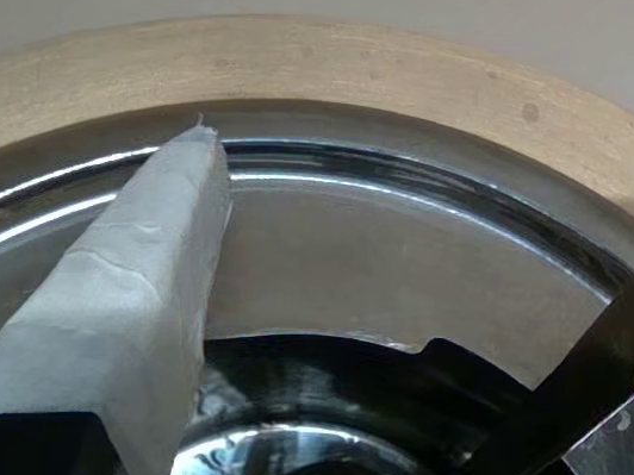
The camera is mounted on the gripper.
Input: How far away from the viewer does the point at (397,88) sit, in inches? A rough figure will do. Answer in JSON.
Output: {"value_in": 8}
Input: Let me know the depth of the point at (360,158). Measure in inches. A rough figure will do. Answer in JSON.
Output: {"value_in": 8}
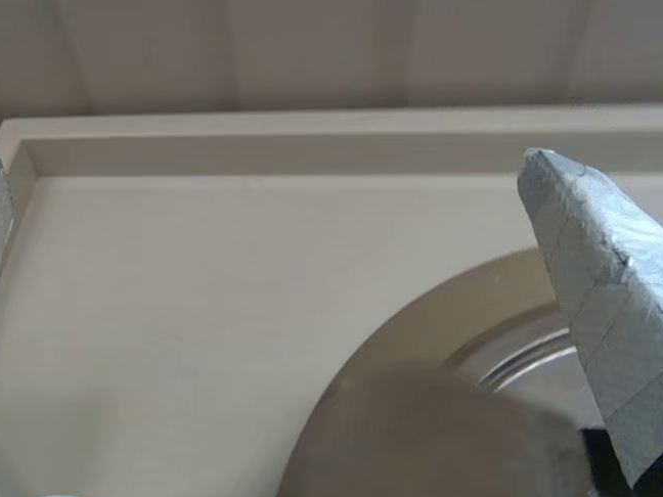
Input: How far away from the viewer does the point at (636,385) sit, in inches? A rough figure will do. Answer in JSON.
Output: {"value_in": 4}
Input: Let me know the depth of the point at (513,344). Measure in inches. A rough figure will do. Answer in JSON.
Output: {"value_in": 10}
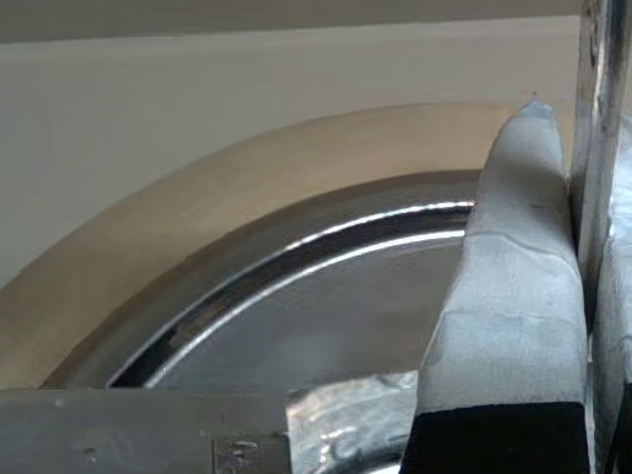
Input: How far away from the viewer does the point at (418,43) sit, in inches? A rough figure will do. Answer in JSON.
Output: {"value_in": 12}
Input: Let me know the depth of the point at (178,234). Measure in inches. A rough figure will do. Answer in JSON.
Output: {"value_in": 10}
